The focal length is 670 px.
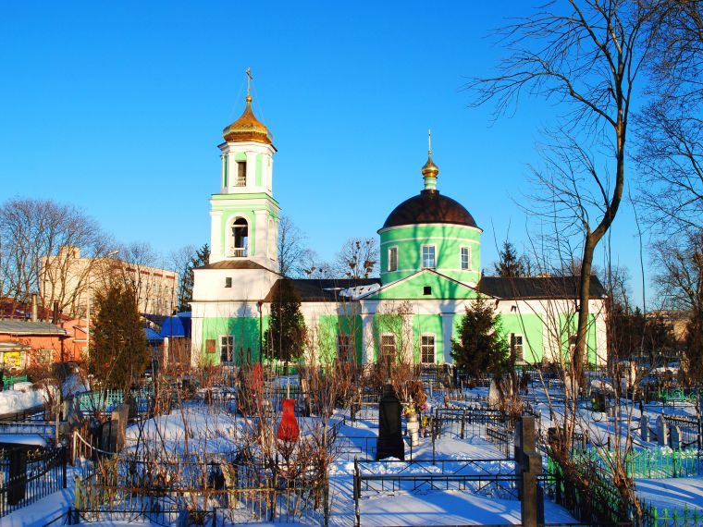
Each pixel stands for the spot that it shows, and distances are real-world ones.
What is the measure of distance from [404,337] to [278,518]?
963 inches

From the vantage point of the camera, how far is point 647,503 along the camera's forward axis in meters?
9.24

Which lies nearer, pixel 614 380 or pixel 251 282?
pixel 614 380

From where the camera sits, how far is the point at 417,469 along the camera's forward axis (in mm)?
12209

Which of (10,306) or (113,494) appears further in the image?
(10,306)

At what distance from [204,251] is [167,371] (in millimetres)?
41592

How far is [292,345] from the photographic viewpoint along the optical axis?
31.8 meters

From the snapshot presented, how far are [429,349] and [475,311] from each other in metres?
8.10

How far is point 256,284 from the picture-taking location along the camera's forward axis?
3574 centimetres

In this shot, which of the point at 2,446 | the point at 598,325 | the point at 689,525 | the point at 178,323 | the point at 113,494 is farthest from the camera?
the point at 178,323

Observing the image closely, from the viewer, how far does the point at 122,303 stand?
2364 centimetres

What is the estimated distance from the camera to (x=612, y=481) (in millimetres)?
8730

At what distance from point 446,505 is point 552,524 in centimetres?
249

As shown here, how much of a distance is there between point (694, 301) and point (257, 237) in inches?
832

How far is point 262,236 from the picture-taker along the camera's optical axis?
35827 mm

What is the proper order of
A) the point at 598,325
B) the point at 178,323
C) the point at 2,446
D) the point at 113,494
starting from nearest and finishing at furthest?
the point at 113,494 < the point at 2,446 < the point at 598,325 < the point at 178,323

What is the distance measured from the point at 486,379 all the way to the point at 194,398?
1226 centimetres

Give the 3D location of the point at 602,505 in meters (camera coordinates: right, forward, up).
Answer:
(2.98, 7.90, -2.87)

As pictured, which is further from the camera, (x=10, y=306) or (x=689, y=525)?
(x=10, y=306)

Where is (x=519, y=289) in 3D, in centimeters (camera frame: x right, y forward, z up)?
(917, 3646, -144)

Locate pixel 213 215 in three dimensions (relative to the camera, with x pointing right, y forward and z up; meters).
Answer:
(-7.34, 35.71, 2.53)

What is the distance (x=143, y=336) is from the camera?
23990 millimetres

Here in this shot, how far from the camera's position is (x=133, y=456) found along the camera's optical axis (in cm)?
1014
